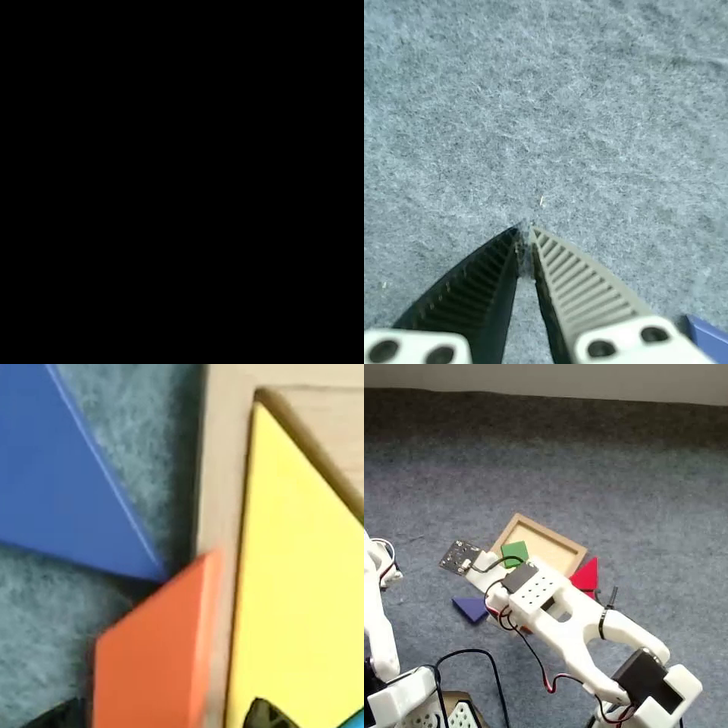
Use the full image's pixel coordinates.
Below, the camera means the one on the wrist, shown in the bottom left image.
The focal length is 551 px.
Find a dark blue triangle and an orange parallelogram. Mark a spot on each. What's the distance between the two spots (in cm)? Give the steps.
Dark blue triangle: at (46, 478), depth ≈ 11.3 cm
Orange parallelogram: at (150, 673), depth ≈ 11.8 cm
Difference in the image plane ≈ 4.6 cm
Depth difference = 11.8 − 11.3 = 0.5 cm
Straight-line distance = √(difference in the image plane² + depth difference²) = √(4.6² + 0.5²) = 4.6 cm
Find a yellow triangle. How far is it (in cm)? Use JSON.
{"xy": [309, 613], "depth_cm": 12.2}
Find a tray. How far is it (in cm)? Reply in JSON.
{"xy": [211, 465], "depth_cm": 11.3}
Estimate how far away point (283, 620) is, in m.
0.122
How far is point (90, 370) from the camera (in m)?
0.115
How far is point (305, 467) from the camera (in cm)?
11.3
